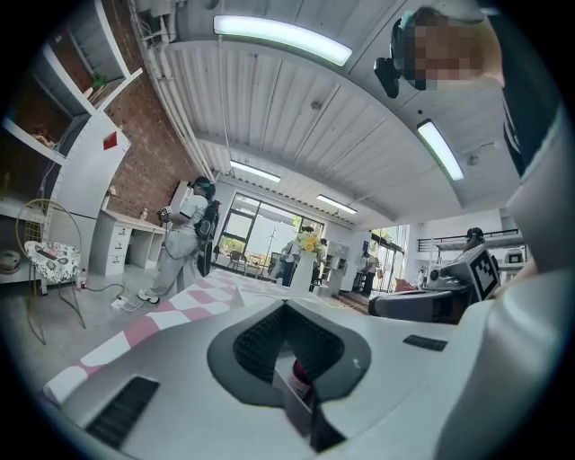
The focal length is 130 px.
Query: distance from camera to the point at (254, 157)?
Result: Roughly 275.0 cm.
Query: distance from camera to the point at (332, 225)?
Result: Roughly 499.8 cm.
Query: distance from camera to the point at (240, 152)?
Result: Roughly 267.6 cm.
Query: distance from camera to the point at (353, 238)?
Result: Roughly 511.3 cm.
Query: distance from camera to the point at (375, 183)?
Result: Roughly 271.9 cm.
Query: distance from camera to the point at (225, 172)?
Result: Roughly 425.7 cm.
